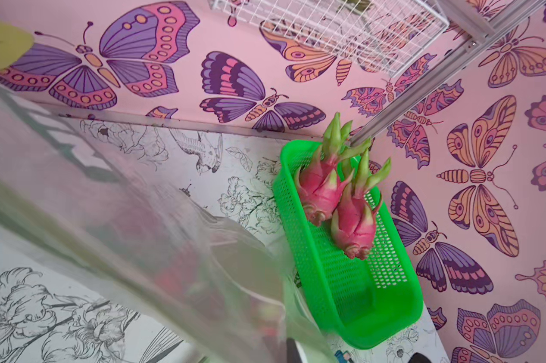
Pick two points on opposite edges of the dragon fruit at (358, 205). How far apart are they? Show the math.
Real span ≈ 18.6 cm
Endpoints: (346, 255), (369, 162)
Span in pixels = √((369 − 346)² + (255 − 162)²) = 96 px
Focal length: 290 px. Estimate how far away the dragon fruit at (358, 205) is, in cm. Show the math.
Distance = focal length × real span / span in pixels = 290 × 18.6 / 96 = 56.2 cm
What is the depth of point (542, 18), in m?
0.585
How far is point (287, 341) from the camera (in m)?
0.089
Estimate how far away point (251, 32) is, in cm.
48.1
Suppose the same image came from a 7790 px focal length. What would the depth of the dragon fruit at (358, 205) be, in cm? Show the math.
Distance = focal length × real span / span in pixels = 7790 × 18.6 / 96 = 1509.3 cm
